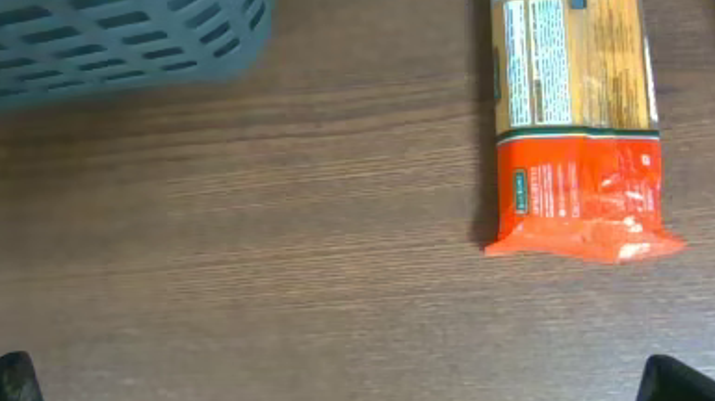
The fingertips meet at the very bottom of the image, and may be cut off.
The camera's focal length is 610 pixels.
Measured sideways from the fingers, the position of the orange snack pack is 12.5 centimeters to the right.
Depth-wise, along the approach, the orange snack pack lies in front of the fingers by 22.9 centimeters.
